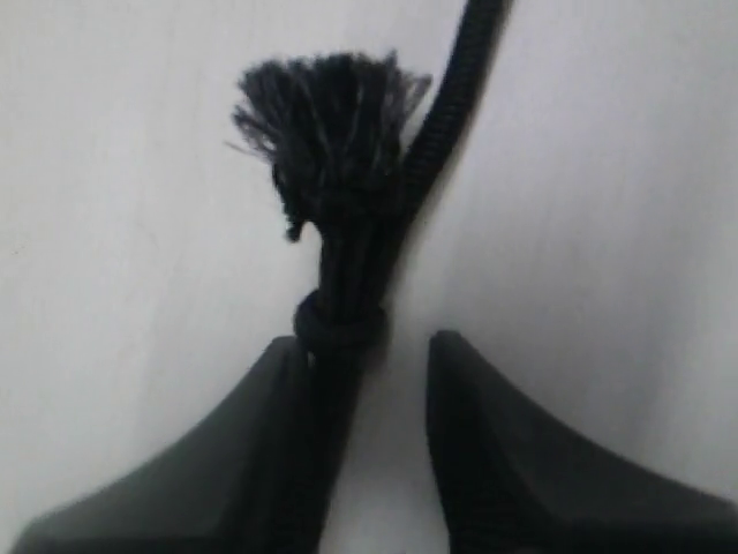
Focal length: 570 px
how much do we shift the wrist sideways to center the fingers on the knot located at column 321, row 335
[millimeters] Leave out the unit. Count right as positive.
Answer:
-12
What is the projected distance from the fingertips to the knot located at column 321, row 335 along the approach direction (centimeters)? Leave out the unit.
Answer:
1.6
